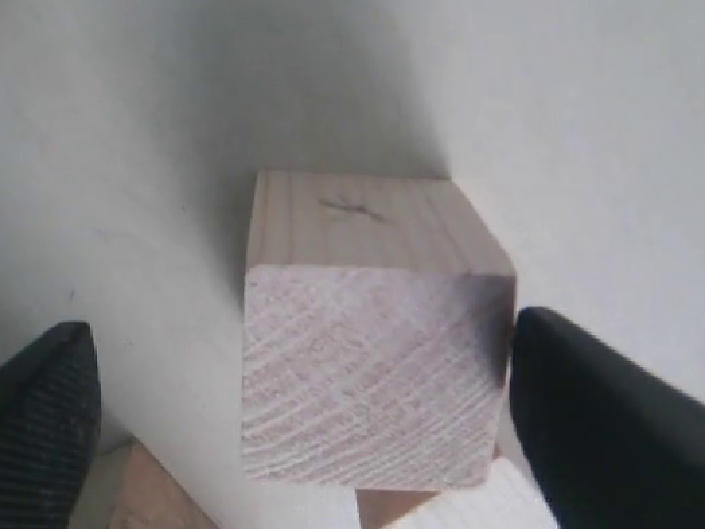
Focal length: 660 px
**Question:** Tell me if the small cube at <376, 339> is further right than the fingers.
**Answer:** Yes.

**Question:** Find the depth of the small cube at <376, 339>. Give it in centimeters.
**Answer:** 12 cm.

